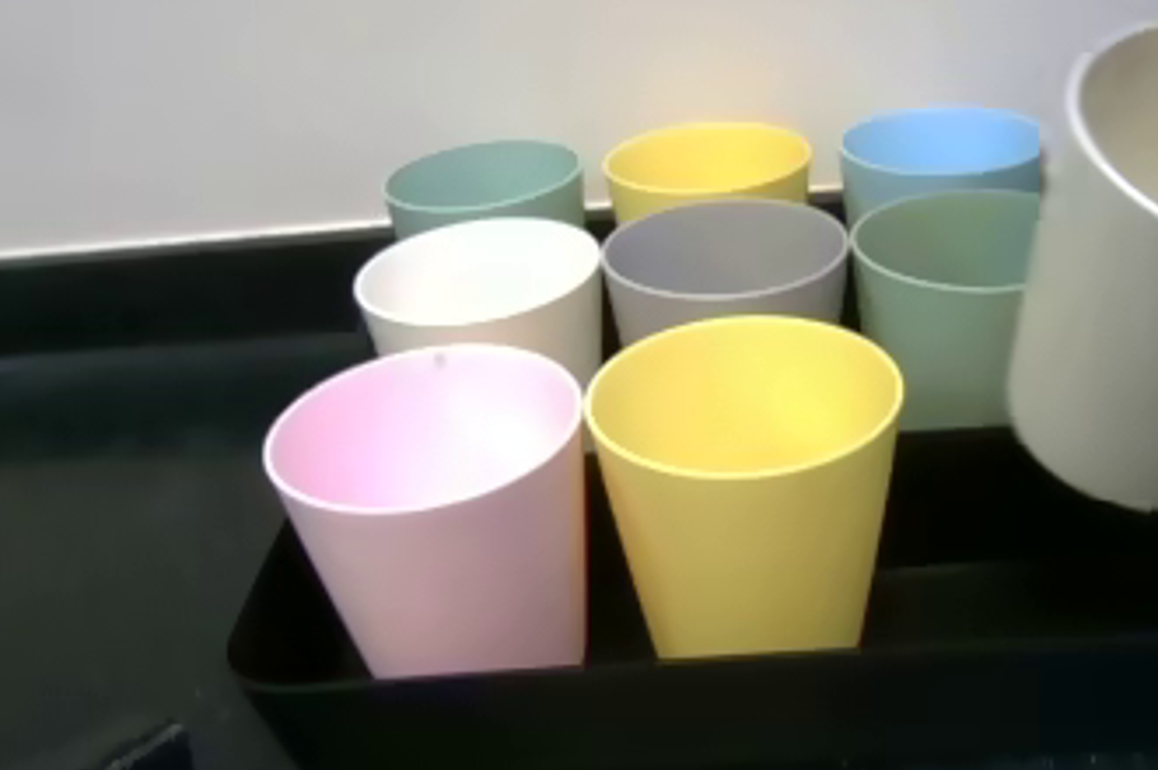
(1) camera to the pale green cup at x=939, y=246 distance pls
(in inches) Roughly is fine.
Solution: 16in.
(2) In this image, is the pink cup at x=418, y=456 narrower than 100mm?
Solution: Yes.
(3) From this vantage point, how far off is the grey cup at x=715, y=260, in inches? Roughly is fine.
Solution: 15in.
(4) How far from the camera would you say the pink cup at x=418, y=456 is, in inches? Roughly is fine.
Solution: 12in.
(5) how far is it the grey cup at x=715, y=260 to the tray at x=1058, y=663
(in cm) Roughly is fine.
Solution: 18cm.
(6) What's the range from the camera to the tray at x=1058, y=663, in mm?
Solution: 270mm.
